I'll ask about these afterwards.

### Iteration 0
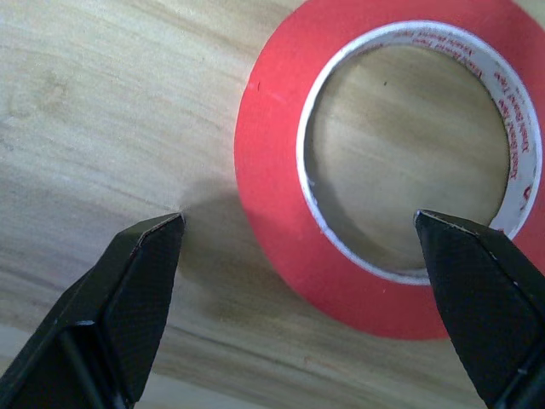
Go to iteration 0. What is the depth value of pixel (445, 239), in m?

0.086 metres


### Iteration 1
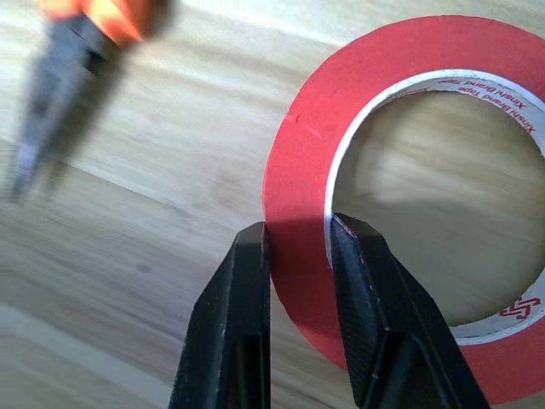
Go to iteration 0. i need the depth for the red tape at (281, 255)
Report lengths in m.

0.101 metres


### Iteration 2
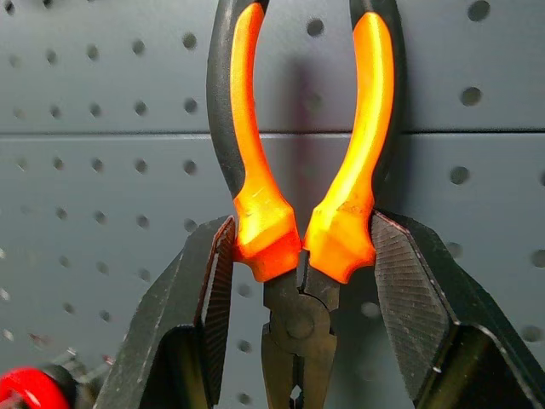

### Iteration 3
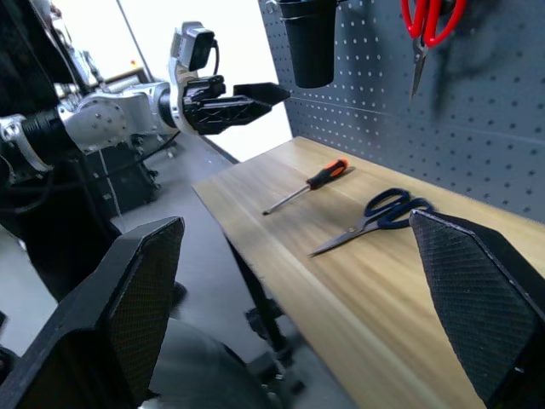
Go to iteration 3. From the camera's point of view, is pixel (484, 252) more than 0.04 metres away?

yes

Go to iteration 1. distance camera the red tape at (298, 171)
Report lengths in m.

0.096 metres

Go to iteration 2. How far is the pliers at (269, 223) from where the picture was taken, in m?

0.089 metres

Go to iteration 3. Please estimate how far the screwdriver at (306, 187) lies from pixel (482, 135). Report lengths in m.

0.283 metres

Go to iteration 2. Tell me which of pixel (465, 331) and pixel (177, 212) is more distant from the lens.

pixel (177, 212)

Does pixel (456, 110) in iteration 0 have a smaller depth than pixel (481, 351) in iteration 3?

no

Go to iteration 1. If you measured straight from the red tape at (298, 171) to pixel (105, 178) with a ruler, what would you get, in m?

0.082 metres

